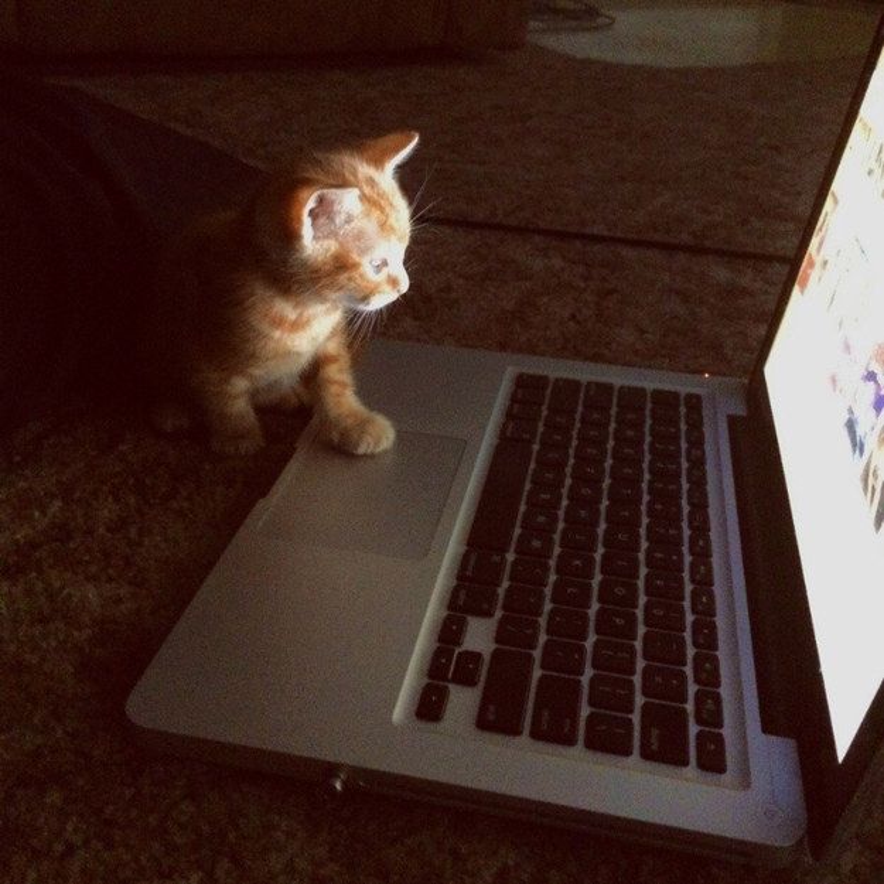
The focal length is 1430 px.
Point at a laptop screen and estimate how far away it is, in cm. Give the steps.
Location: (843, 419)
Edge pixels: (838, 753), (877, 62)
Size in pixels = √((877 − 838)² + (753 − 62)²) = 692 px
Physical size ≈ 28.4 cm
Distance = focal length × physical size ÷ size in pixels = 1430 × 28.4 ÷ 692 = 58.7 cm
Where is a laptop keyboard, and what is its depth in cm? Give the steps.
Location: (590, 580)
Edge pixels: (590, 382), (590, 747)
Size in pixels = 747 − 382 = 365 px
Physical size ≈ 15.1 cm
Distance = focal length × physical size ÷ size in pixels = 1430 × 15.1 ÷ 365 = 59.2 cm
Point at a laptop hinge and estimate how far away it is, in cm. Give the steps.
Location: (763, 583)
Edge pixels: (740, 416), (782, 736)
Size in pixels = √((782 − 740)² + (736 − 416)²) = 323 px
Physical size ≈ 13.4 cm
Distance = focal length × physical size ÷ size in pixels = 1430 × 13.4 ÷ 323 = 59.3 cm
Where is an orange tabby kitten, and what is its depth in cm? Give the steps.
Location: (283, 299)
Edge pixels: (176, 429), (399, 132)
Size in pixels = √((399 − 176)² + (429 − 132)²) = 371 px
Physical size ≈ 18.4 cm
Distance = focal length × physical size ÷ size in pixels = 1430 × 18.4 ÷ 371 = 70.9 cm
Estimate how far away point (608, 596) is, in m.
0.58
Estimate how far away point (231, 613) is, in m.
0.57
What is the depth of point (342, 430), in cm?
67.9
